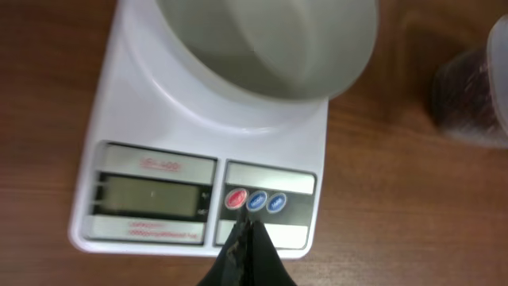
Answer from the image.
Vertical direction in the photo, the display to the white scale at pixel (202, 148): up.
For the display to be centred across the width of the image, it must move to the right.
